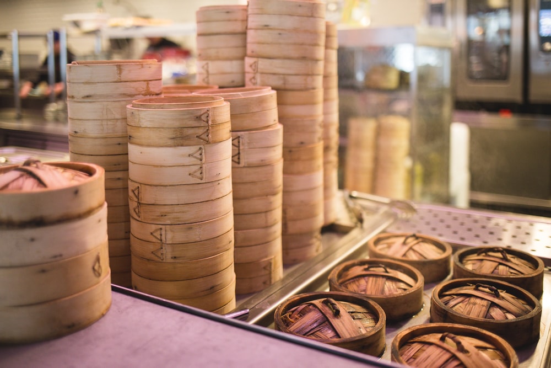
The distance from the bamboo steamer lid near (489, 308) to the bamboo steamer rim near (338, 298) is 0.24 m.
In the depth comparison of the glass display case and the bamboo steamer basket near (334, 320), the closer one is the bamboo steamer basket.
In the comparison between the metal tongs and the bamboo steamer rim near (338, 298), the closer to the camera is the bamboo steamer rim.
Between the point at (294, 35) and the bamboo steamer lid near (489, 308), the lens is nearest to the bamboo steamer lid near (489, 308).
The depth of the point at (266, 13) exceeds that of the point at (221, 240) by 0.21 m.
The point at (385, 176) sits 2.84 m from the camera.
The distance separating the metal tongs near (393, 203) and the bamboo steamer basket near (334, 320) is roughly 0.69 m.
